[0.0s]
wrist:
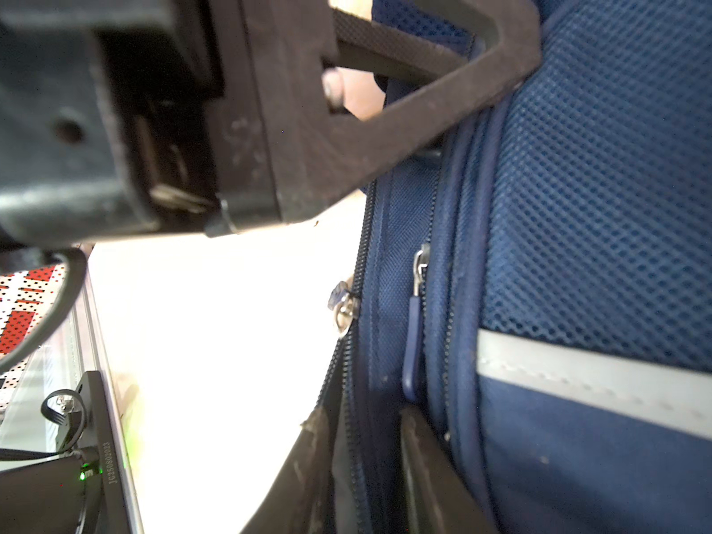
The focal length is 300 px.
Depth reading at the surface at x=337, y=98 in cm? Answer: 6.6 cm
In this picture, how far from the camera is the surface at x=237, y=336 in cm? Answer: 18.9 cm
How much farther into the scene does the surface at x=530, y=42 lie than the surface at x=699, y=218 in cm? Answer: 2.5 cm
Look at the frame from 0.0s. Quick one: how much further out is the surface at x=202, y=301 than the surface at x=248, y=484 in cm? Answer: 6.5 cm
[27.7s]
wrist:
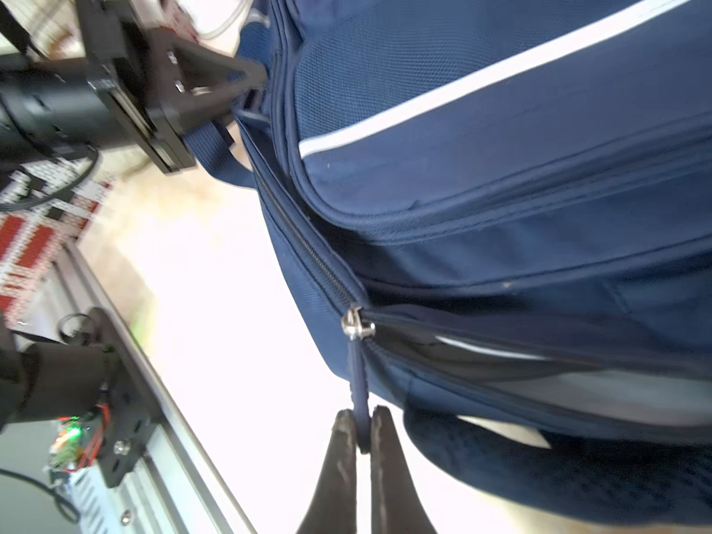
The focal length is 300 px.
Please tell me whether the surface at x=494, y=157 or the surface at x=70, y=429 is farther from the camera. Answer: The surface at x=70, y=429
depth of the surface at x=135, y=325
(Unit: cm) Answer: 33.8 cm
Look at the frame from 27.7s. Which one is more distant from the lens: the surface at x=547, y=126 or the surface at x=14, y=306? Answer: The surface at x=14, y=306
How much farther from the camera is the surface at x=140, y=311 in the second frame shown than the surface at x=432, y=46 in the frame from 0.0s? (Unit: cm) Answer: 25.1 cm
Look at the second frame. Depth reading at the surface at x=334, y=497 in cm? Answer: 6.5 cm
